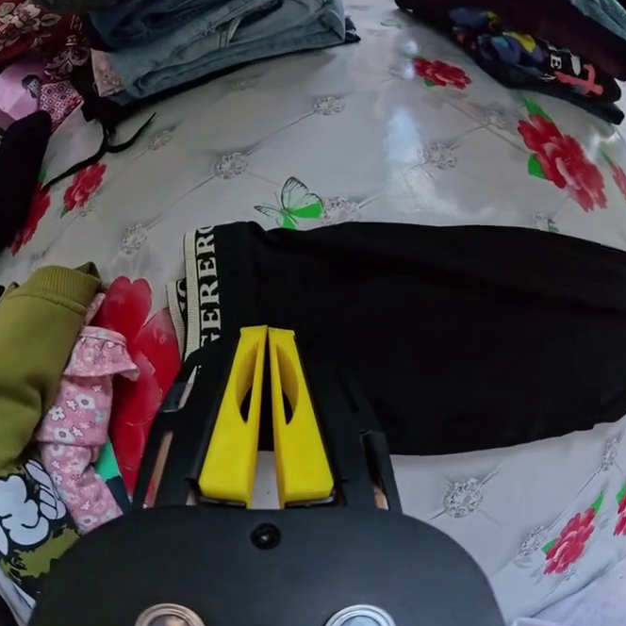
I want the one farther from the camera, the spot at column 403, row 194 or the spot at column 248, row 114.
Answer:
spot at column 248, row 114
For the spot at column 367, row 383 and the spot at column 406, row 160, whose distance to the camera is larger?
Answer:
spot at column 406, row 160
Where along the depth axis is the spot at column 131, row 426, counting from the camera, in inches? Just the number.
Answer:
6.8
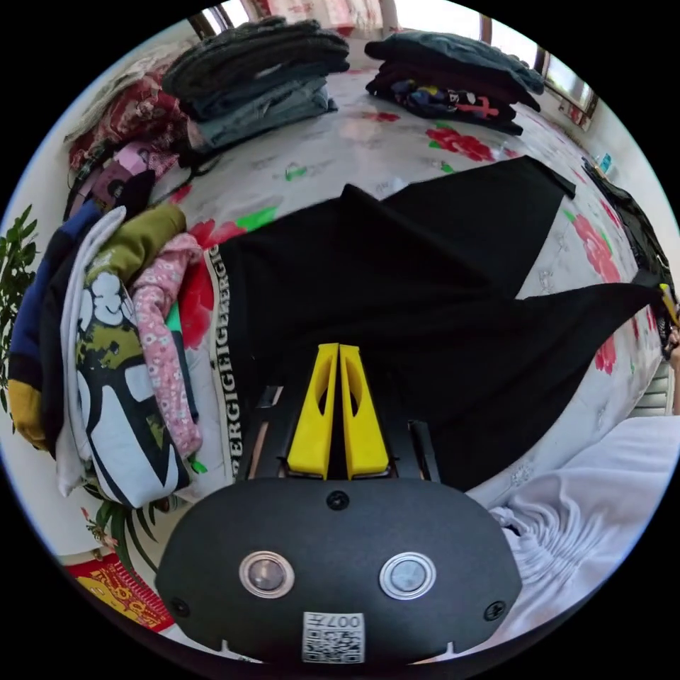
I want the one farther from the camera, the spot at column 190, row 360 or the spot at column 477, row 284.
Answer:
spot at column 190, row 360
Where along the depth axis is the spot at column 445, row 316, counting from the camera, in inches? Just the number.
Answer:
6.4
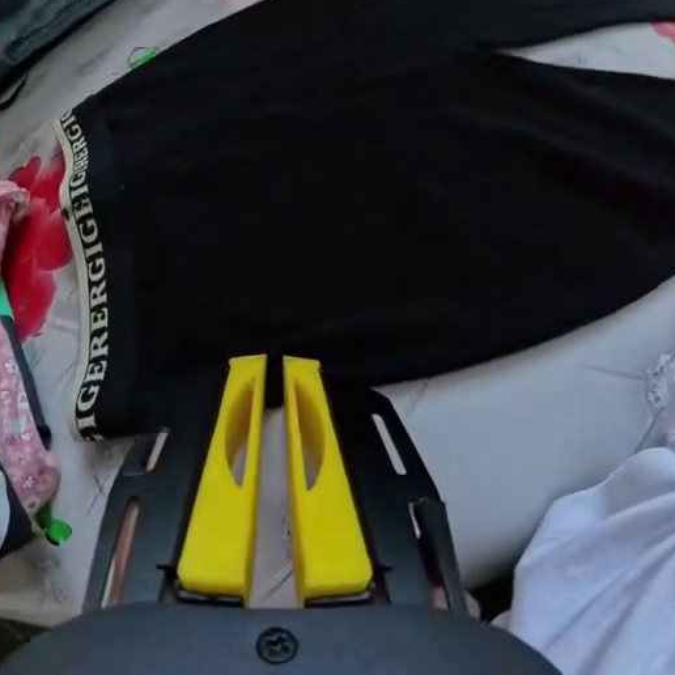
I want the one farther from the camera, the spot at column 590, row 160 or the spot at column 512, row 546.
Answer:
spot at column 590, row 160
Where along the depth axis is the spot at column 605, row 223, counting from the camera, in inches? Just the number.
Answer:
6.7
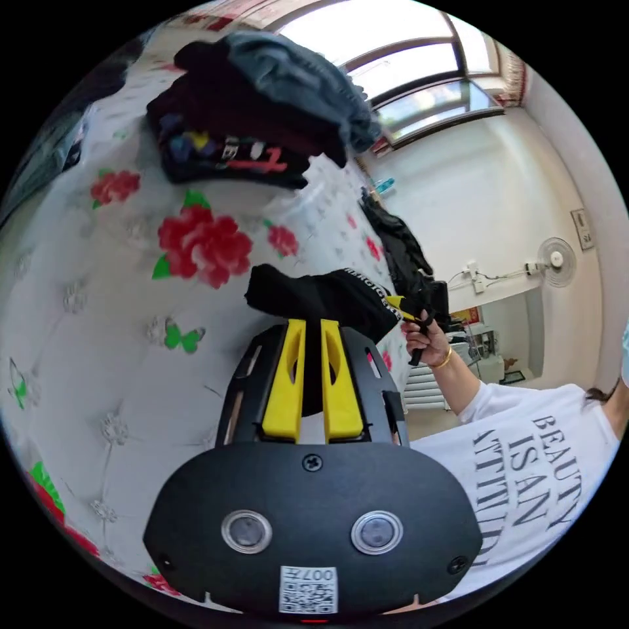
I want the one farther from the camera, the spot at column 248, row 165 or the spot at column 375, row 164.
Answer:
spot at column 375, row 164
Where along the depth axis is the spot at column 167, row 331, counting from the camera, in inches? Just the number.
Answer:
6.3
